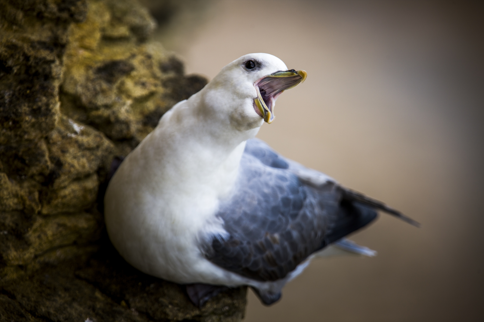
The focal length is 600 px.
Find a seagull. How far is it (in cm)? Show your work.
Location: (230, 193)
Endpoints: (111, 181), (416, 224)
Size in pixels = sqrt((416 - 111)^2 + (224 - 181)^2) = 308 px
Real size: about 31.0 cm
Depth = focal length * real size / size in pixels = 600 * 31.0 / 308 = 60.4 cm
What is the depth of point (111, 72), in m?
0.720
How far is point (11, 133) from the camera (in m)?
0.561
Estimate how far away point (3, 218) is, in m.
0.578
